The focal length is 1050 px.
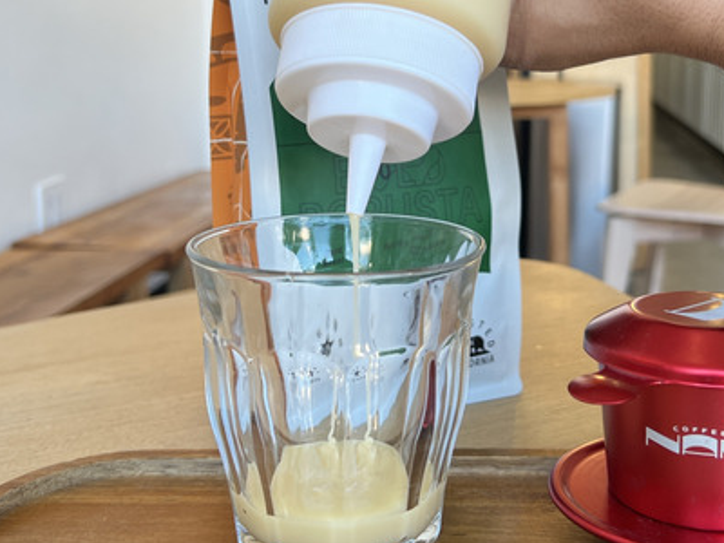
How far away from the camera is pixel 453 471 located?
0.46m

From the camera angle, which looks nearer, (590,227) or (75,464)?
(75,464)

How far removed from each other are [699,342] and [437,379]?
100mm

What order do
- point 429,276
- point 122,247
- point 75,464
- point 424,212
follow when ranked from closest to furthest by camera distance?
point 429,276 → point 75,464 → point 424,212 → point 122,247

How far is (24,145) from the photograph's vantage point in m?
1.63

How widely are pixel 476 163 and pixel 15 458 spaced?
0.28m

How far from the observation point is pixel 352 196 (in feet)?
1.36

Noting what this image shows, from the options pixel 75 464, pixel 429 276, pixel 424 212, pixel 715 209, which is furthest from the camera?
pixel 715 209

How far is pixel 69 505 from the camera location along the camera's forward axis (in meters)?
0.44

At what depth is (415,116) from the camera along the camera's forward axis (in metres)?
0.39

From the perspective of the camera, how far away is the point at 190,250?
0.40 meters

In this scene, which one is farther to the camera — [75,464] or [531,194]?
[531,194]

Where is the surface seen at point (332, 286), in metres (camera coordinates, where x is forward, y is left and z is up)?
(0.36, 0.01, -0.01)

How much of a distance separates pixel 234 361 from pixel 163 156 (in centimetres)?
197

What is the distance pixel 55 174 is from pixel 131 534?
1.43m

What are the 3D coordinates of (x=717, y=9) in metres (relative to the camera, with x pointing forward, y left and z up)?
(0.42, -0.15, 0.11)

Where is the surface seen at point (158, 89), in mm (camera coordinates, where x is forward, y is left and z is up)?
(2268, 435, 390)

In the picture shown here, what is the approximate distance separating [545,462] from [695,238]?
5.45 feet

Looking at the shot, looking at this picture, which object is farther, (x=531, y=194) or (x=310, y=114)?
(x=531, y=194)

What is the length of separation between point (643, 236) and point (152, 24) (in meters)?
1.11

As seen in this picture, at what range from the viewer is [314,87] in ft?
1.31

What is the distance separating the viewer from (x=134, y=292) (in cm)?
151

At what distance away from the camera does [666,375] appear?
0.37m
